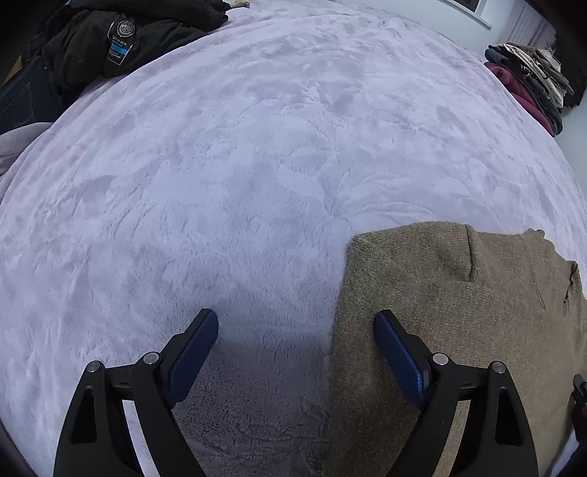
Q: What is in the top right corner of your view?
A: A stack of folded clothes or fabric
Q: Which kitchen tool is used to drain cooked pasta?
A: A colander
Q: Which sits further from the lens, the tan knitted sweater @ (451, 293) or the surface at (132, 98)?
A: the surface at (132, 98)
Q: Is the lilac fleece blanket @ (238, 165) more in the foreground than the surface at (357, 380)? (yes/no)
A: no
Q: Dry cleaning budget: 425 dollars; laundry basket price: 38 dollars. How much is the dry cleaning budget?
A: 425 dollars
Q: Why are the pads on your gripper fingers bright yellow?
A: They aren't yellow; the pads on my gripper fingers are dark blue.
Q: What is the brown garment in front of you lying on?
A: The brown garment is lying on a pale lilac plush cover.
